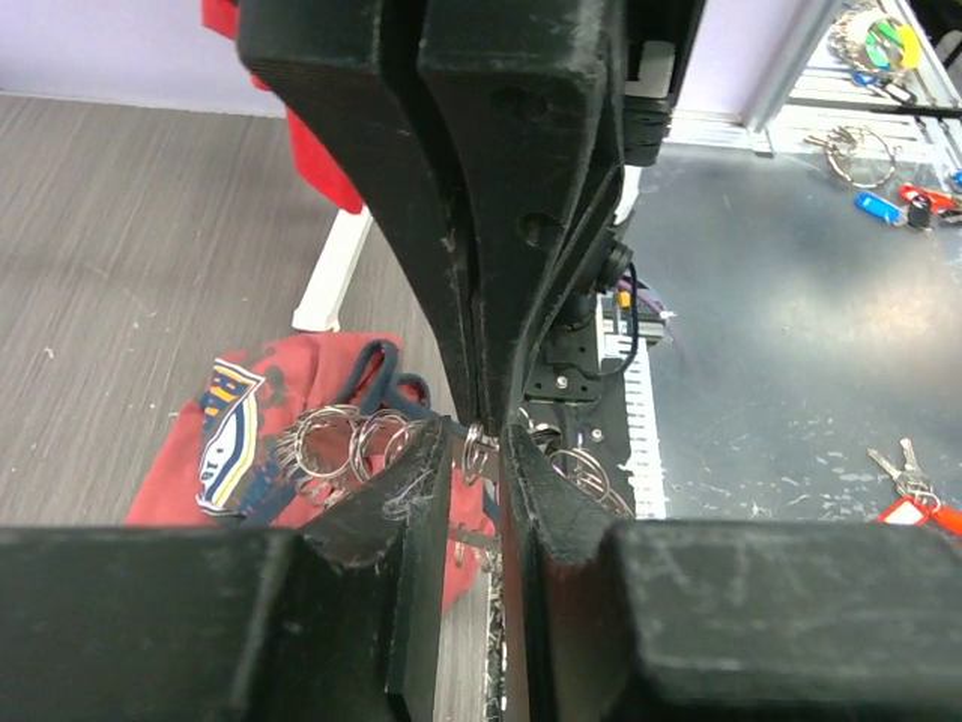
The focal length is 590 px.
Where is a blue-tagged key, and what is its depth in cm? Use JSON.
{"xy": [874, 203], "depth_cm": 64.9}
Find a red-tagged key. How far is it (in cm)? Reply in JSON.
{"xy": [899, 510], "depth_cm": 47.3}
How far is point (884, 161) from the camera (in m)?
0.690
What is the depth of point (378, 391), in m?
0.469
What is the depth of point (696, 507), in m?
0.471
